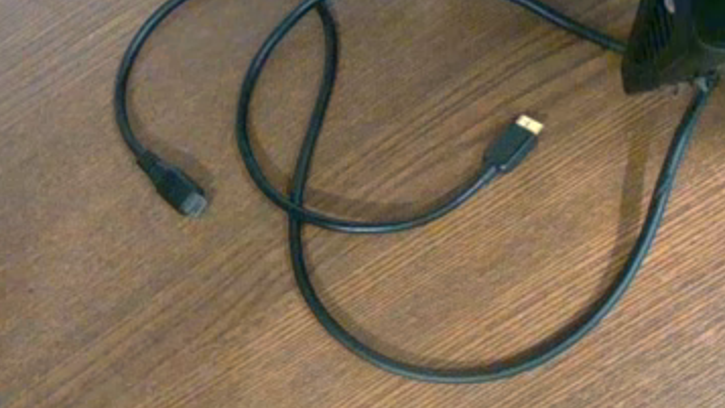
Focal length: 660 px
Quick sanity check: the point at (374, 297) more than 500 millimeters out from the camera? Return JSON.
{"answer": false}
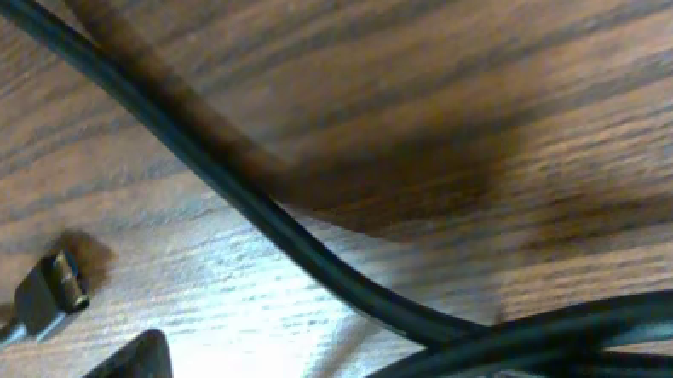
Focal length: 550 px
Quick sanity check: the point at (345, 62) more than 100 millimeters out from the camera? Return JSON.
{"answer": false}
